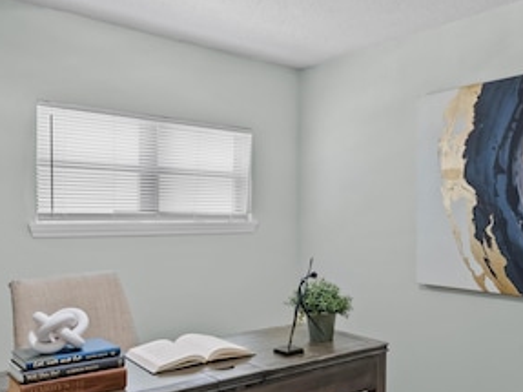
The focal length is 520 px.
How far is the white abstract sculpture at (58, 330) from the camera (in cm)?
139.2
